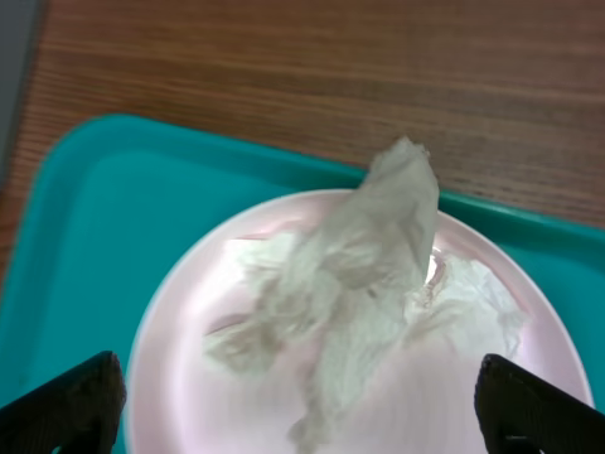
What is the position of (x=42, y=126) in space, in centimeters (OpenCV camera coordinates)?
(-15.1, -5.8, 23.3)

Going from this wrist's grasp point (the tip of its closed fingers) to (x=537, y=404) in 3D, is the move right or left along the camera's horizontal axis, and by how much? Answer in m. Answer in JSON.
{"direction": "right", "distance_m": 0.042}

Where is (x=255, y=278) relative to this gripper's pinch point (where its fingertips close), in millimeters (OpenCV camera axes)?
(-21, -11, 96)

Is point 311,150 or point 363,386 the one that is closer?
point 363,386

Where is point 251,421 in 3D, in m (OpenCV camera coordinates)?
(-0.024, 0.090, 0.189)

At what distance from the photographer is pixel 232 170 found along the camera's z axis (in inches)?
8.10

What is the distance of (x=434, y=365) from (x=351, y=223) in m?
0.070

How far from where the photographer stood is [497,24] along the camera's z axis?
0.620ft

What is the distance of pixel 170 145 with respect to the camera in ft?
0.681

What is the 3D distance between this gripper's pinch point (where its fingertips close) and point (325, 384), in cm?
9.7

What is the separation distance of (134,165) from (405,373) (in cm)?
17.0

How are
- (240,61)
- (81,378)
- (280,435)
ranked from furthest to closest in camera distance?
(240,61) → (280,435) → (81,378)

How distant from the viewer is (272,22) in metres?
0.210

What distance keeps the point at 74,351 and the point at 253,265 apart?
114 mm

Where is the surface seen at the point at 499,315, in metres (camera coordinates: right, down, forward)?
(0.078, 0.035, 0.162)

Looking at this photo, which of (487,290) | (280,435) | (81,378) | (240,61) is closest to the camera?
(81,378)

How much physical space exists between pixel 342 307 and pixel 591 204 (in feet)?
0.382

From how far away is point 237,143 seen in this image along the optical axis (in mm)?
197

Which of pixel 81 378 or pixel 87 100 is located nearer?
pixel 81 378

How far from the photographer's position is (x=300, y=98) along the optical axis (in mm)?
204

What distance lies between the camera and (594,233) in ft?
0.528

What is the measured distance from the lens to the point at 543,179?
0.181m

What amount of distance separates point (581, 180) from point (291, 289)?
5.36 inches

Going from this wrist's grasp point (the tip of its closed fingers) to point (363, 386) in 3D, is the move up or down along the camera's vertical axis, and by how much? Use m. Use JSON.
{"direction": "down", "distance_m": 0.036}

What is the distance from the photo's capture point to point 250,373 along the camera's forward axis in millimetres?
191

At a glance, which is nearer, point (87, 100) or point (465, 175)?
point (465, 175)

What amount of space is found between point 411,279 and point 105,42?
0.210 meters
